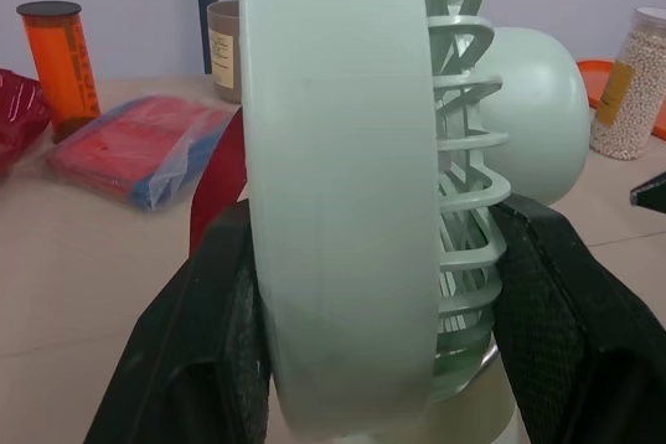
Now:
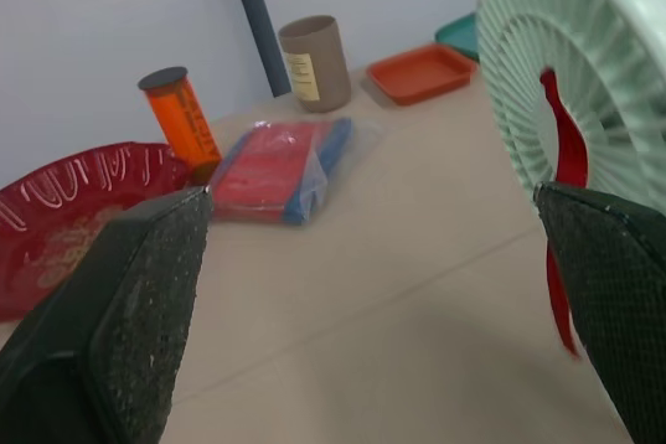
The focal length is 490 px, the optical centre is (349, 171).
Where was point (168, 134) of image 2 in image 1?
[41, 72]
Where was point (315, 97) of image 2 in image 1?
[230, 84]
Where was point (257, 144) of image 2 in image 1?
[140, 113]
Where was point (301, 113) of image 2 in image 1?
[214, 98]
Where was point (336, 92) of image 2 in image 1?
hidden
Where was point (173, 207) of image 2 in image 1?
on the gripper
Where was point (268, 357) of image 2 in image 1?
[25, 348]
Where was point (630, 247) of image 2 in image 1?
on the gripper
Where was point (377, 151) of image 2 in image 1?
hidden
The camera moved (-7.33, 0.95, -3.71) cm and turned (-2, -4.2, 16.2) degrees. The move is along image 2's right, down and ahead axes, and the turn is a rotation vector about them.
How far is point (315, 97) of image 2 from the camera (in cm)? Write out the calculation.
In image 1: (230, 84)
Lens distortion: small
With the camera's turn undone = (230, 84) rotated by (2, 4.2, -16.2) degrees = (245, 99)
Shift in x = 245 − 315 = -70 px
Pixels from centre = 245 − 349 = -104 px
Depth = (focal length × move right − pixels from centre × move ahead) ÷ shift = (490 × (-7.33) − (-104) × (-3.71)) ÷ (-70) = (-3591.7 − 385.84) ÷ (-70) = -3977.54 ÷ (-70) = 56.8 cm
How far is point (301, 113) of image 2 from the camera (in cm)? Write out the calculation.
In image 1: (214, 98)
Lens distortion: small
With the camera's turn undone = (214, 98) rotated by (2, 4.2, -16.2) degrees = (234, 117)
Shift in x = 234 − 301 = -67 px
Pixels from centre = 234 − 349 = -115 px
Depth = (focal length × move right − pixels from centre × move ahead) ÷ shift = (490 × (-7.33) − (-115) × (-3.71)) ÷ (-67) = (-3591.7 − 426.65) ÷ (-67) = -4018.35 ÷ (-67) = 60.0 cm
